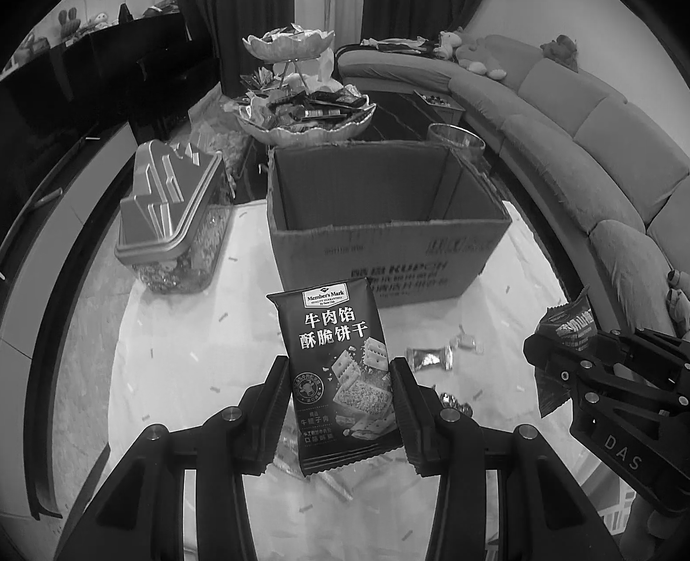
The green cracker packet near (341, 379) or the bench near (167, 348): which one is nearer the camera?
the green cracker packet
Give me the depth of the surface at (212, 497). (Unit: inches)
1.6 inches
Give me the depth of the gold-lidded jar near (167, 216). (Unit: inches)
10.4 inches
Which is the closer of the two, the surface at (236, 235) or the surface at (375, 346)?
the surface at (375, 346)
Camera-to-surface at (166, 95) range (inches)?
48.0 inches
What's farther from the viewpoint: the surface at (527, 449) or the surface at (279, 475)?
the surface at (279, 475)
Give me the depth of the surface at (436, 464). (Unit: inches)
2.4 inches
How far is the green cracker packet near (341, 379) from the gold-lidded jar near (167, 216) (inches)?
11.2 inches
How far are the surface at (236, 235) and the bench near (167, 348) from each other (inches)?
8.1 inches
